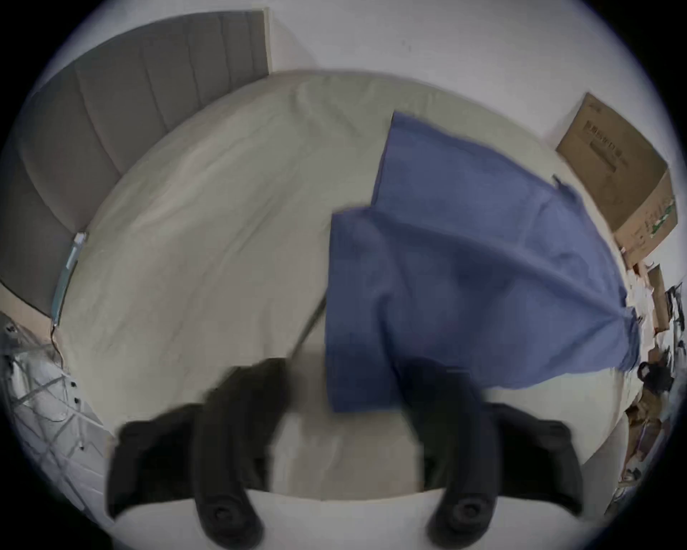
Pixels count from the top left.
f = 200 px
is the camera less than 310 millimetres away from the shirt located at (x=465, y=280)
Yes
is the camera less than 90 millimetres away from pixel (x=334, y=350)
No
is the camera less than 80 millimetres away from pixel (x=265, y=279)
No
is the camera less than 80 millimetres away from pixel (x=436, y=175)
No
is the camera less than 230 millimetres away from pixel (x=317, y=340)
Yes
